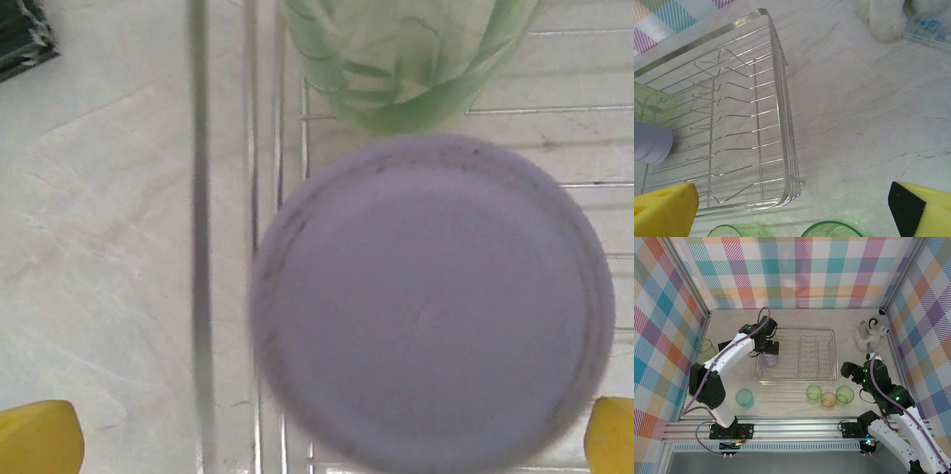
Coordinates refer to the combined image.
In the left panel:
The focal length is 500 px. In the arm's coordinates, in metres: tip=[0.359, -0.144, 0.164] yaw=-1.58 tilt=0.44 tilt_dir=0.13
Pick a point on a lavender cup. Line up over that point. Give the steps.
Lavender cup: pixel (432, 306)
Spot straight below the gripper: (332, 427)
Gap right in the picture ~ 0.017 m
Gap up in the picture ~ 0.024 m
Picture right, in the arm's axes = (cos(yaw), sin(yaw)) = (cos(-1.58), sin(-1.58)) = (-0.009, -1.000)
Picture up, in the arm's axes = (-sin(yaw), cos(yaw)) = (1.000, -0.009)
Move = gap right * picture right + gap up * picture up = 0.017 * (-0.009, -1.000) + 0.024 * (1.000, -0.009) = (0.024, -0.017) m
New position = tip + move = (0.359, -0.144) + (0.024, -0.017) = (0.383, -0.161) m
Distance to move = sqrt(0.024**2 + (-0.017)**2) = 0.029 m
Lined up before the move (within 0.02 m)? 0.029 >= 0.02, so no
